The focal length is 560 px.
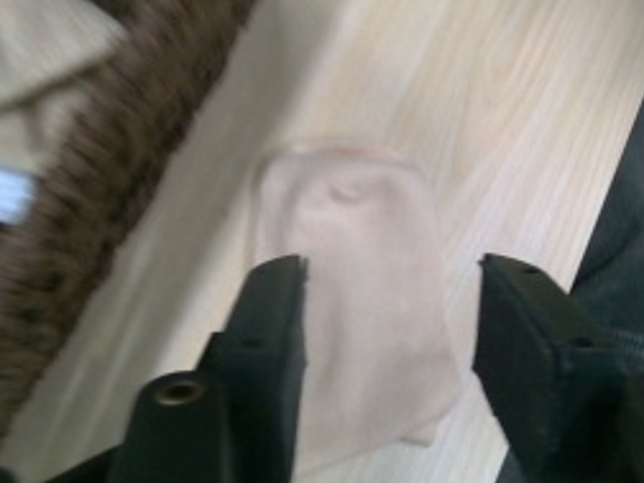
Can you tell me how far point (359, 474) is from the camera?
21.0 centimetres

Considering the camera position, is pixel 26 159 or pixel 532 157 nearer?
pixel 26 159

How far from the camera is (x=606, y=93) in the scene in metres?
0.26

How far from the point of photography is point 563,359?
0.07 meters

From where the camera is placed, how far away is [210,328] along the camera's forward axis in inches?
7.93

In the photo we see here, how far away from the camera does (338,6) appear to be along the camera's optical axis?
0.741 feet

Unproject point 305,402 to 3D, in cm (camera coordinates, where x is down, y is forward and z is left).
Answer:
(6.1, 20.7, 0.6)

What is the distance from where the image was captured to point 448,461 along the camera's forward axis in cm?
22.0

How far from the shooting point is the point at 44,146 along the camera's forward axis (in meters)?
0.17

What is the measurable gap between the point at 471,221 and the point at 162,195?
0.12m

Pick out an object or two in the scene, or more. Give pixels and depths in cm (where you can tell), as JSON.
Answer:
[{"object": "cloth", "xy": [359, 305], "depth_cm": 21.6}, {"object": "basket", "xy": [113, 177]}]

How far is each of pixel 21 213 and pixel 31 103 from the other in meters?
0.10

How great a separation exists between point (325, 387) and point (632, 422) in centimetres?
15.4

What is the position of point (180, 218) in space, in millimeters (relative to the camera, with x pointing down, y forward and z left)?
(-8, 202, 51)

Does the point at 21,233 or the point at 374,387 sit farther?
the point at 374,387

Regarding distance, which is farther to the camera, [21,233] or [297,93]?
[297,93]

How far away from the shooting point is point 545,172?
245mm

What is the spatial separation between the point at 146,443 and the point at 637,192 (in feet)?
1.15
